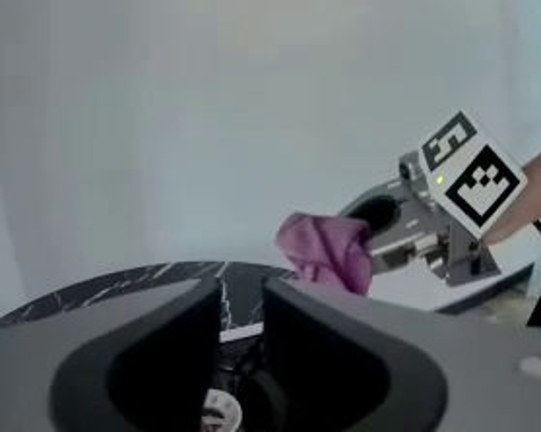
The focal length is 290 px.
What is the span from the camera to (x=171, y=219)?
974mm

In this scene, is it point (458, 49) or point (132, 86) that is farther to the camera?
point (458, 49)

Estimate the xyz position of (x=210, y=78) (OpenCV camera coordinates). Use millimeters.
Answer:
(-186, -422, 822)

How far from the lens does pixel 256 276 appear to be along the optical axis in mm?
678

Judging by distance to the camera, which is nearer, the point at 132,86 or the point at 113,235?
the point at 132,86

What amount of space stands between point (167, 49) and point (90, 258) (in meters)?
0.792

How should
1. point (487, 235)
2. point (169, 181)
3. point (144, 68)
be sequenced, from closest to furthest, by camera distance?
point (487, 235) < point (144, 68) < point (169, 181)

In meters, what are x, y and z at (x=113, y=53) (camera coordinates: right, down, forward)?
(-0.492, -0.486, 0.733)

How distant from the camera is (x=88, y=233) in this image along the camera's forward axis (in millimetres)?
945

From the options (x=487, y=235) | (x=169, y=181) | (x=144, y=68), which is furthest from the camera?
(x=169, y=181)

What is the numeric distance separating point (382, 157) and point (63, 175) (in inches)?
44.87

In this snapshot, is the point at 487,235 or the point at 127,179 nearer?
the point at 487,235

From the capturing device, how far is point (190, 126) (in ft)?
2.846

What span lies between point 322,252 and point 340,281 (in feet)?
0.097

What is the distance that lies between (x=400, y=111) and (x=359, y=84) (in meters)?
0.199

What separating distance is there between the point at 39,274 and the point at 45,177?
15.73 inches

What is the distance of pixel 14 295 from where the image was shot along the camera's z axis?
0.871 meters

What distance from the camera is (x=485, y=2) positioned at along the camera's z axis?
902 millimetres

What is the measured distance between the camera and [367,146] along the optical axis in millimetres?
1014

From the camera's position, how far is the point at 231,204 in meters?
0.990

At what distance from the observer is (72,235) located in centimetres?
93.6

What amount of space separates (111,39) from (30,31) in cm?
30.4

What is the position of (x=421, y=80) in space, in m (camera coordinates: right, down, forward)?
(0.588, -0.486, 0.967)
